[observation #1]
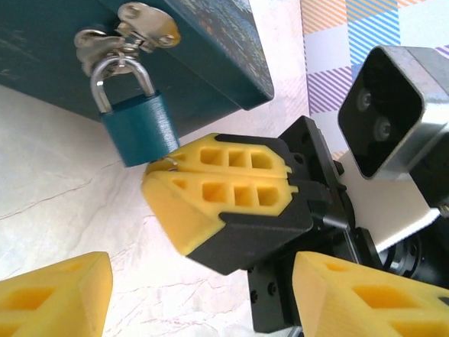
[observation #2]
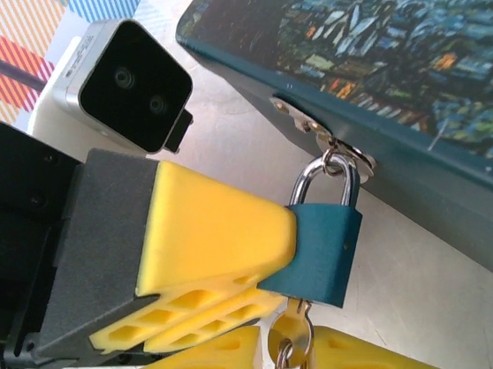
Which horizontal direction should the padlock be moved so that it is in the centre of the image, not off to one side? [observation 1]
right
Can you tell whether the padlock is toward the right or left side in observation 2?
right
